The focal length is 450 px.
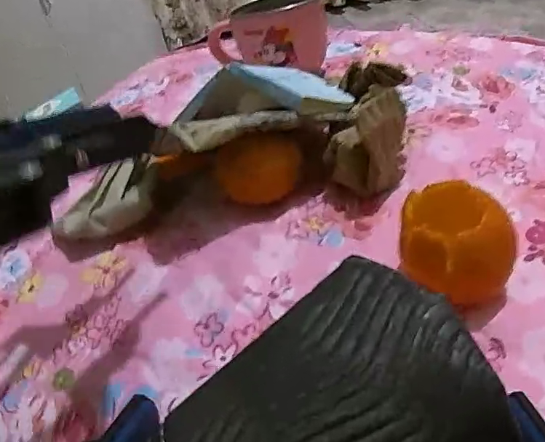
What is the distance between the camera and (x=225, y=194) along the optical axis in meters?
0.26

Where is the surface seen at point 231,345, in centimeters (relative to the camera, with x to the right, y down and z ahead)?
(-1.7, 5.0, 17.8)

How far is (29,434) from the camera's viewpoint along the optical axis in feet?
0.55

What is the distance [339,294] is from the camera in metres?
0.10

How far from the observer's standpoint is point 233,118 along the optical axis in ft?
0.72

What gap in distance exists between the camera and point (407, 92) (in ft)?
1.00

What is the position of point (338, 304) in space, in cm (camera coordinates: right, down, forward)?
(1.5, 1.9, 9.8)

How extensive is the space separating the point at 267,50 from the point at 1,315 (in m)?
0.27

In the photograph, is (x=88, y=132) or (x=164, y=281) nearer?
(x=88, y=132)

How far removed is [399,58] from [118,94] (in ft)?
1.01

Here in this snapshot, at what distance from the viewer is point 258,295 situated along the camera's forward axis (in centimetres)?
19.5

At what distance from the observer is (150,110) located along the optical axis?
40.7 centimetres

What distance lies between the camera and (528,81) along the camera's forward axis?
0.28 metres

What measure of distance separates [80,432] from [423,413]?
0.15 metres

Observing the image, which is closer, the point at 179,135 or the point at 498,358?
the point at 498,358

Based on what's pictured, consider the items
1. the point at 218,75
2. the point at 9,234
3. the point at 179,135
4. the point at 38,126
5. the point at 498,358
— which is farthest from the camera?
the point at 218,75

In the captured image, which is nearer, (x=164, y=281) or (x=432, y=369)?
(x=432, y=369)

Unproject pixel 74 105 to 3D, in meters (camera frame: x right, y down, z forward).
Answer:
(-0.176, -0.104, 0.362)

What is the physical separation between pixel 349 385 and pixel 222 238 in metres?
0.16

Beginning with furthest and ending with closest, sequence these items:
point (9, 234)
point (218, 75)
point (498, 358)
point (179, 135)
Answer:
point (218, 75)
point (179, 135)
point (498, 358)
point (9, 234)

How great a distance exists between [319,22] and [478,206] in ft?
0.80

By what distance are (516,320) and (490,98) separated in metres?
0.18

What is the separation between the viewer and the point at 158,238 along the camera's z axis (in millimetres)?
248
